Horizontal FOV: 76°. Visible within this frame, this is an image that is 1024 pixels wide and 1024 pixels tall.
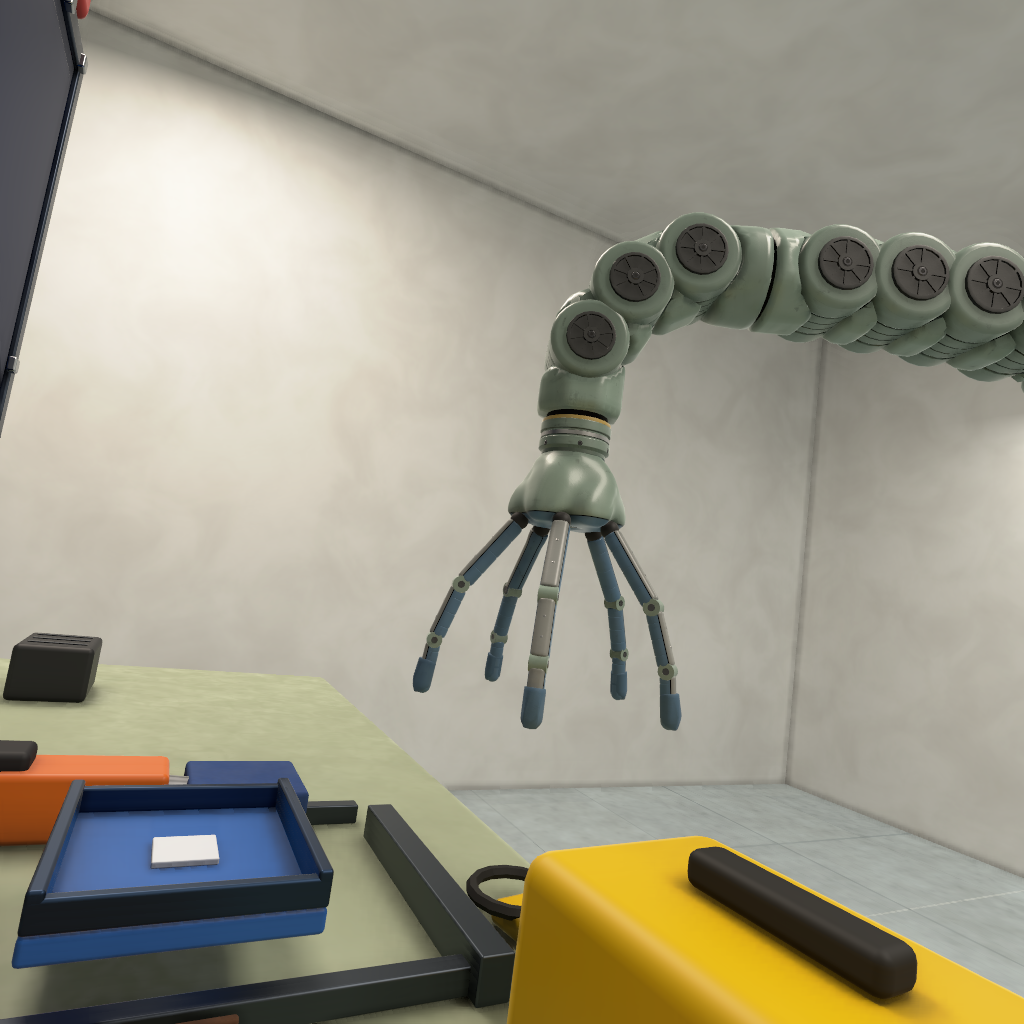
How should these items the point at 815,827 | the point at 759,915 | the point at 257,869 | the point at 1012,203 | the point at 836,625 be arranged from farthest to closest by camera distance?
the point at 836,625
the point at 815,827
the point at 1012,203
the point at 257,869
the point at 759,915

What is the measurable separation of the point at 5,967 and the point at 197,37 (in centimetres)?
328.8

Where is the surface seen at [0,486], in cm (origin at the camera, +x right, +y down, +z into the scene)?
(-185.8, -9.3, 238.9)

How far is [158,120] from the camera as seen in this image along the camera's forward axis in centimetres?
267.4

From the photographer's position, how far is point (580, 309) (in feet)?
1.743

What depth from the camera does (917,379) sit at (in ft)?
12.652

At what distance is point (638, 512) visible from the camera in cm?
371.9

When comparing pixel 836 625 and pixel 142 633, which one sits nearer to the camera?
pixel 142 633

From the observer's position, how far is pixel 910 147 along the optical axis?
271.3cm

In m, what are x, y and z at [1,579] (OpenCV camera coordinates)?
(-1.847, 0.244, 2.380)

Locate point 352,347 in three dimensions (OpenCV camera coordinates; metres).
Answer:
(-0.729, -0.751, 3.004)

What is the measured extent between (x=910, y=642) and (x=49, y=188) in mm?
4108

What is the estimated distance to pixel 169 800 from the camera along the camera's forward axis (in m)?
0.457

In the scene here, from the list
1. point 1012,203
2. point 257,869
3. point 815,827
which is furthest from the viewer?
point 815,827

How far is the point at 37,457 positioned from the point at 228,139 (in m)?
1.529

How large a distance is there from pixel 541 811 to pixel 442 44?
126.94 inches

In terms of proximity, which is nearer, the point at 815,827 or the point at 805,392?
the point at 815,827

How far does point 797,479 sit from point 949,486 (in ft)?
2.961

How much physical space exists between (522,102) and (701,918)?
3.113 meters

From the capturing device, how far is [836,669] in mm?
3993

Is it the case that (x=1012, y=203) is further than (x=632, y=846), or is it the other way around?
(x=1012, y=203)

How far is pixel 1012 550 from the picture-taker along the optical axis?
326.9cm

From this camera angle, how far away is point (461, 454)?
3.232m
